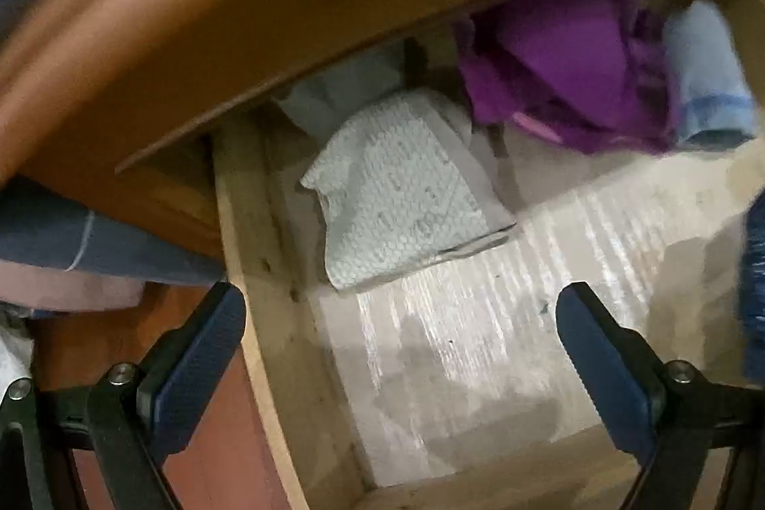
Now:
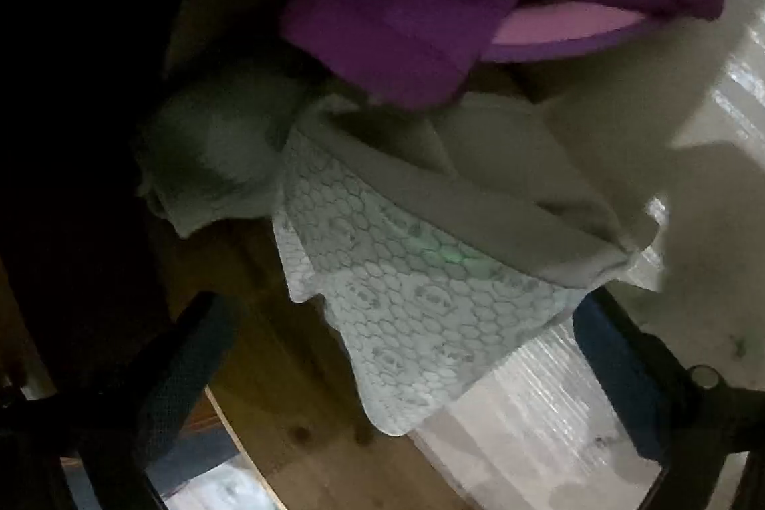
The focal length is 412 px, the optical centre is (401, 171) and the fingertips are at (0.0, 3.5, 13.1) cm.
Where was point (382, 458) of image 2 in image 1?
[299, 313]
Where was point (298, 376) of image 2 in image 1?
[273, 232]
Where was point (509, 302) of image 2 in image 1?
[464, 211]
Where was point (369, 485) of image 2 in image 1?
[289, 323]
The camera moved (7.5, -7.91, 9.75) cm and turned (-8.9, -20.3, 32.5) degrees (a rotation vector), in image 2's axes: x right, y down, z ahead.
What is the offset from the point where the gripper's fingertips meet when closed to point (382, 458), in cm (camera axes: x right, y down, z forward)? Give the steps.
Same point in image 1: (299, 313)
Lens distortion: too large to triangulate
Depth ~ 14.9 cm
Right of the camera ~ -0.8 cm
Down from the camera ~ 12.6 cm
Offset = (right, down, depth) - fingertips = (-0.8, 12.6, 14.9) - (0.0, 3.5, 13.1) = (-0.8, 9.1, 1.8) cm
Between the fingers? no
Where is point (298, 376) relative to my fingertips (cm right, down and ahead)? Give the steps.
Same point in image 1: (273, 232)
Lens distortion: too large to triangulate
Depth ~ 16.4 cm
Right of the camera ~ -4.6 cm
Down from the camera ~ 9.2 cm
Offset = (right, down, depth) - fingertips = (-4.6, 9.2, 16.4) - (0.0, 3.5, 13.1) = (-4.6, 5.7, 3.3) cm
Between the fingers? no
